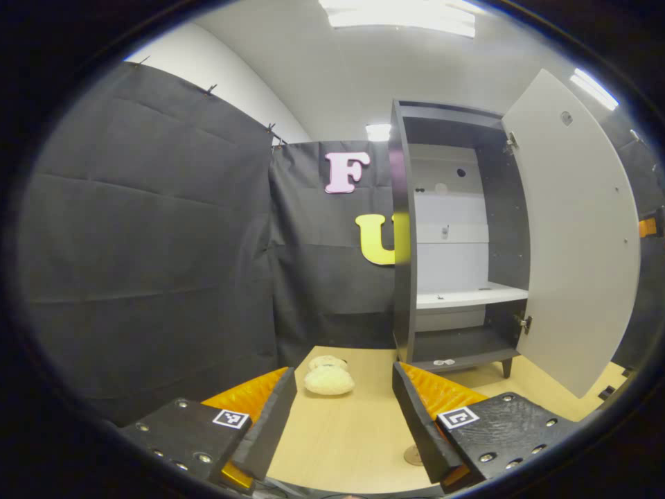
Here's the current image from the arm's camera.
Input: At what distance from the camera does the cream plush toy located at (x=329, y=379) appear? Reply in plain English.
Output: It's about 0.505 m away.
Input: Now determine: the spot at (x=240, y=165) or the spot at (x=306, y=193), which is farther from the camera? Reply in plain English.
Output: the spot at (x=306, y=193)
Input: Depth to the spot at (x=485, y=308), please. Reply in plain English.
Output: 0.648 m from the camera.
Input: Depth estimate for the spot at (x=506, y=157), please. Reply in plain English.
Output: I'd estimate 0.470 m.
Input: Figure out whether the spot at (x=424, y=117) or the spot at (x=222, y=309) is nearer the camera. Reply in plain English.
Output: the spot at (x=424, y=117)
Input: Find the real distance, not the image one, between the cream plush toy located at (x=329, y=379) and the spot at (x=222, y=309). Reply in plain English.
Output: Around 0.529 m, point to point.
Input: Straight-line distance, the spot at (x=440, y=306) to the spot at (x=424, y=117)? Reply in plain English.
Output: 0.584 m
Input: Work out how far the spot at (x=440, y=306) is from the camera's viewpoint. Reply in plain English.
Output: Roughly 0.462 m from the viewpoint.
